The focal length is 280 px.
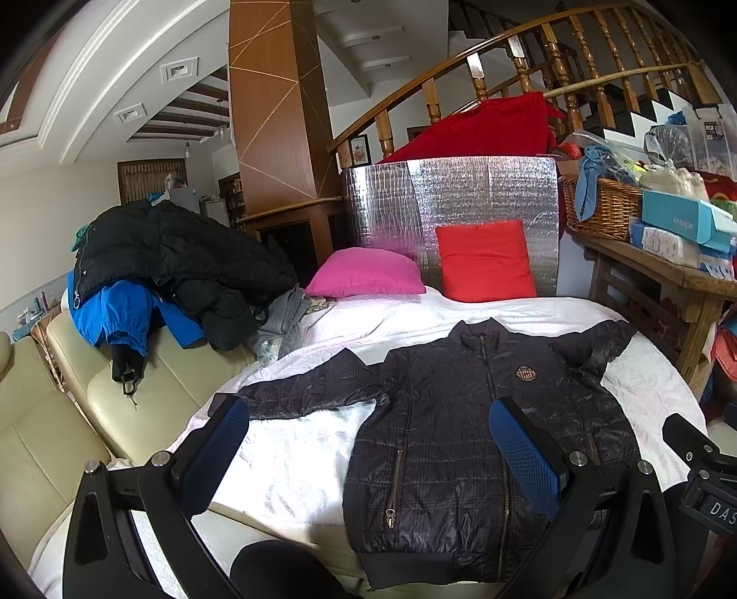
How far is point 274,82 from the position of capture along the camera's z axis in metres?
0.90

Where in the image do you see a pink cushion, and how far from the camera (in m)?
(365, 272), 0.930 m

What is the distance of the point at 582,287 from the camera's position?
3.726 ft

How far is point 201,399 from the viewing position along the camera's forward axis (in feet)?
2.05

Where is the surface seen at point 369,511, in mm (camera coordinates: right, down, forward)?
(5, 285, 339)

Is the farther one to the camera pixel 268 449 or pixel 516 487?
pixel 268 449

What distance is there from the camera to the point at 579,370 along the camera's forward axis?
0.46 metres

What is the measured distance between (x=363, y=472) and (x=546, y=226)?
1.25 meters

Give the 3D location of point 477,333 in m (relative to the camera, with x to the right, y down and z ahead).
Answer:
(0.307, 0.050, 0.737)

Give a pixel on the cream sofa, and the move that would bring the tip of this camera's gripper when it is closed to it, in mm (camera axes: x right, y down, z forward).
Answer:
(137, 406), offset (-528, 175, 339)

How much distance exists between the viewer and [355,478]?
39.2 centimetres

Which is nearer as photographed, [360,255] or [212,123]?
[360,255]

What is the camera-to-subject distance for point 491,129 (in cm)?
97.4

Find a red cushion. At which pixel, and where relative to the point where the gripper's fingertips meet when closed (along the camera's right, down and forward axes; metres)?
(484, 260), offset (0.491, -0.265, 0.955)

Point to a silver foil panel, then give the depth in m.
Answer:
(452, 197), 1.160 m

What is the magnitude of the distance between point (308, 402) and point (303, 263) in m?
0.78

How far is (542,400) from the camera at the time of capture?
0.46 m

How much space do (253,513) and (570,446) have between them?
21.73 inches

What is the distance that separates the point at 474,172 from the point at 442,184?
164 millimetres

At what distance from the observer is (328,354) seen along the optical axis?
0.83 metres

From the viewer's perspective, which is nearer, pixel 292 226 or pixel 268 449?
pixel 268 449

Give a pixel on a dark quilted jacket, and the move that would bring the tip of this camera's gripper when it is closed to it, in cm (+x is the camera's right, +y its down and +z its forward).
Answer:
[460,437], offset (16.0, 17.1, 29.7)

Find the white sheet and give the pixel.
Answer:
(295,452)
